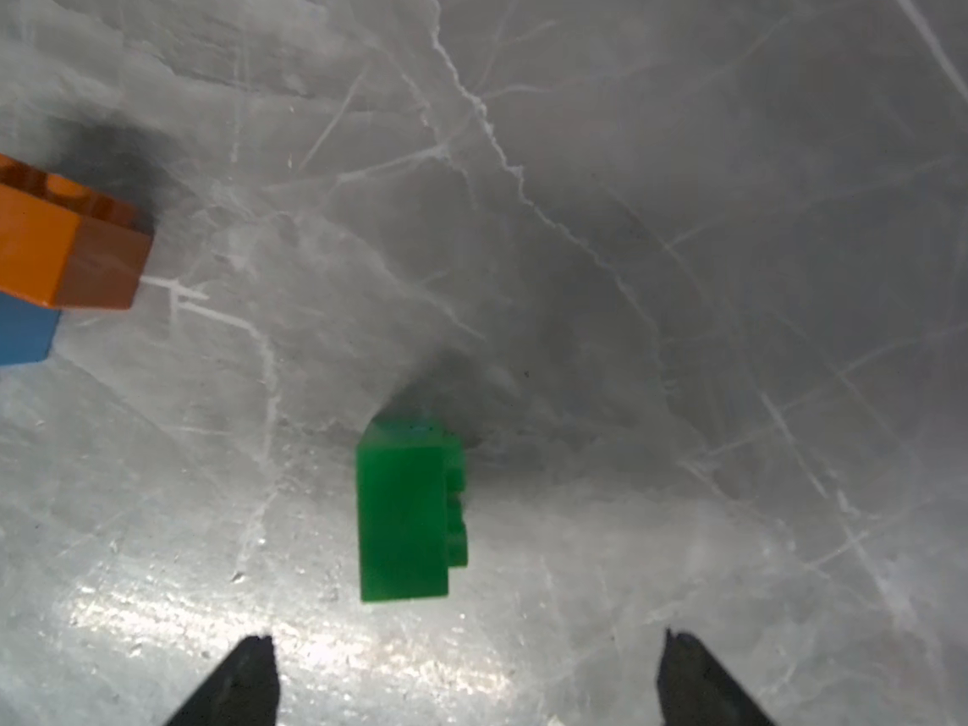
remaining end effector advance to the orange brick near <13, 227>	0.05 m
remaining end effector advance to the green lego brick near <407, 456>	0.03 m
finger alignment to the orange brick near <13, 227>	left 0.09 m, up 0.05 m
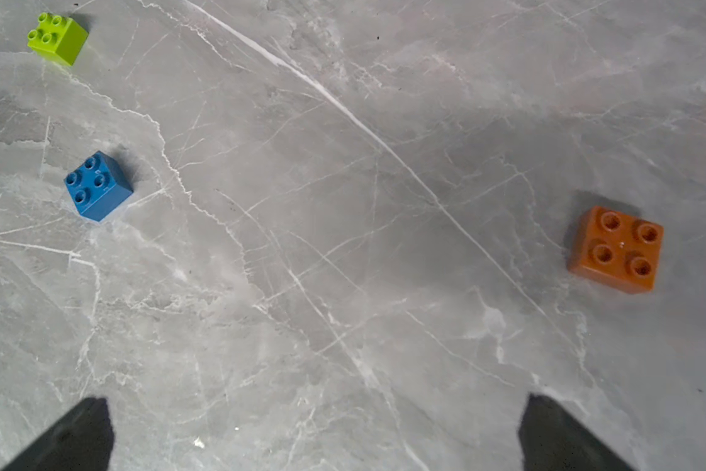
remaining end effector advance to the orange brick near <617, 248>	0.11 m
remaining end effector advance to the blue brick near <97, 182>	0.19 m
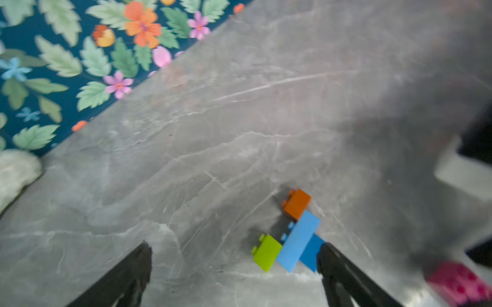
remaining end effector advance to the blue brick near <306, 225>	0.08 m
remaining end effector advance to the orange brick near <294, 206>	0.10 m
